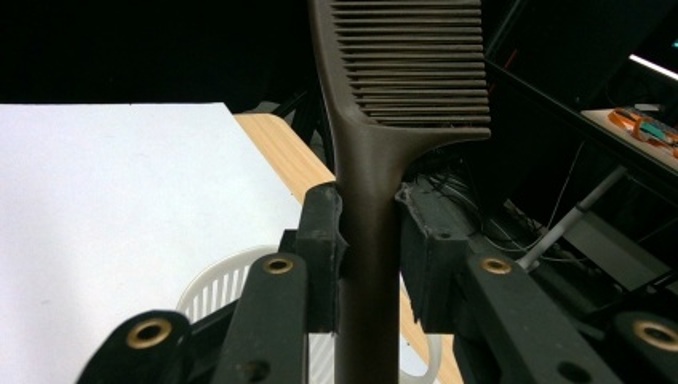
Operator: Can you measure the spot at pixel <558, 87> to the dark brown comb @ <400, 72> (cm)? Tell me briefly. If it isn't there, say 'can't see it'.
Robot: 147.2 cm
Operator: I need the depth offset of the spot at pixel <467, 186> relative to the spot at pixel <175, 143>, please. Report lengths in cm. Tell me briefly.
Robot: Around 128.6 cm deeper.
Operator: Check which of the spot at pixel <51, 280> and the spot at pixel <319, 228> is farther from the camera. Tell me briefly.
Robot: It would be the spot at pixel <51, 280>.
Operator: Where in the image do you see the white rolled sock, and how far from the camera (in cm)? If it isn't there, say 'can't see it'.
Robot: can't see it
